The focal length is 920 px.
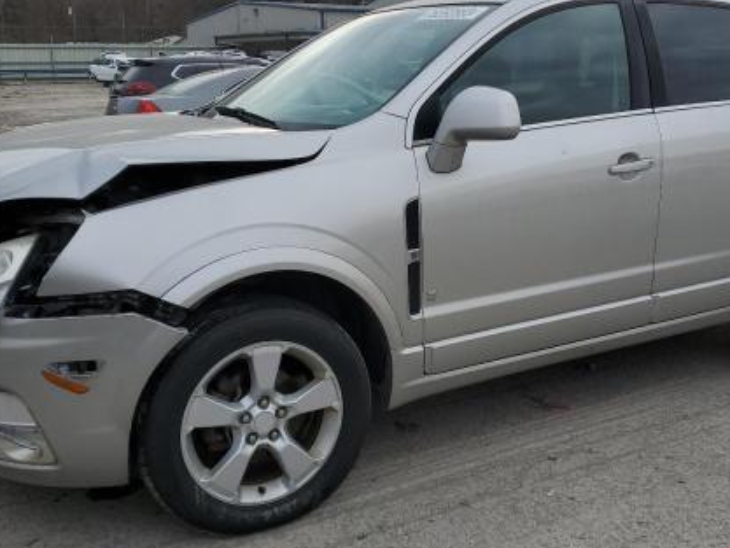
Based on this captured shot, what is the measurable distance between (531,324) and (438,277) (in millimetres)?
517

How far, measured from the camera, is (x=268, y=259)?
298 centimetres

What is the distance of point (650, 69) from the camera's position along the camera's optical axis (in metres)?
3.95

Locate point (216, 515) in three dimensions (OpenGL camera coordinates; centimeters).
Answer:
(-49, -79, -306)

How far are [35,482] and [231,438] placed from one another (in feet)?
2.03

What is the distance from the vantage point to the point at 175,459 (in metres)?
2.93

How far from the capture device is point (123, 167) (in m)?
2.89

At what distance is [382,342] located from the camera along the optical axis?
335cm

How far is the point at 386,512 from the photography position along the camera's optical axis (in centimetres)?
331

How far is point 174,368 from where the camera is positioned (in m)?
2.88

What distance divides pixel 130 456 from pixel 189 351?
0.41 m

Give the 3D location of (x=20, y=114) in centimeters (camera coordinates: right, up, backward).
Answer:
(-990, 458, -2691)

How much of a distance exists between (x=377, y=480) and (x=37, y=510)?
4.05 feet

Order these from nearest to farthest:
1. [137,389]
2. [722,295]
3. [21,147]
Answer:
[137,389], [21,147], [722,295]

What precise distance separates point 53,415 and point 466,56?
195cm

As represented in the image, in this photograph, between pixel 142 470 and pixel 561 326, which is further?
pixel 561 326

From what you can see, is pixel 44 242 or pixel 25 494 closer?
pixel 44 242

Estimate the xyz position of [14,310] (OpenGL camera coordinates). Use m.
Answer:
(-1.04, -0.11, -2.78)

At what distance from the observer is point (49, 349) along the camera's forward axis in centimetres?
277

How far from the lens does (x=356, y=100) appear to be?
11.7 ft

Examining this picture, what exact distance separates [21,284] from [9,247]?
0.15 metres

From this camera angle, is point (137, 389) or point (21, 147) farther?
point (21, 147)

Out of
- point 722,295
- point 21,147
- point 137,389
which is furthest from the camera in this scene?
point 722,295
